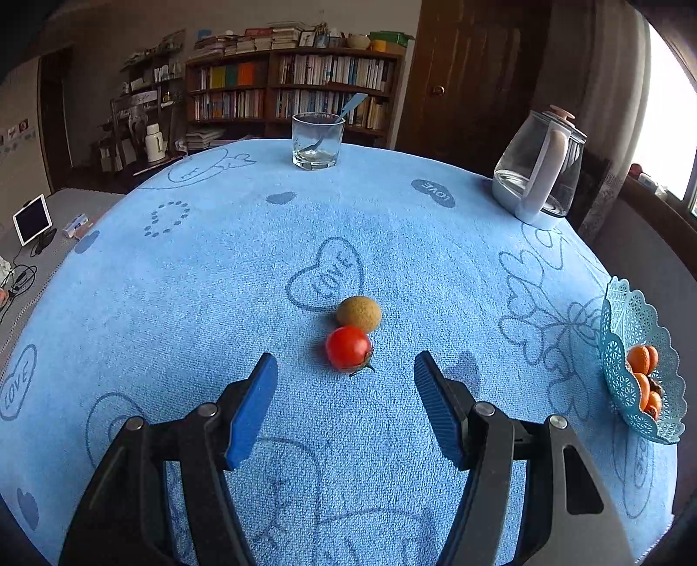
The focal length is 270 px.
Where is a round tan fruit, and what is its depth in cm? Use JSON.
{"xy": [358, 311], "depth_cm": 16.8}
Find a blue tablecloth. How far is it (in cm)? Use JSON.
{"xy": [218, 305], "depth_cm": 17.5}
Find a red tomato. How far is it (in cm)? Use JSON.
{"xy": [348, 348], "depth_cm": 14.6}
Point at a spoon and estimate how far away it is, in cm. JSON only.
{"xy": [318, 141], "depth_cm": 33.3}
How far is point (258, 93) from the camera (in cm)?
144.0
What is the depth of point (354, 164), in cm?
38.0
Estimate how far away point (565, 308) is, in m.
0.221
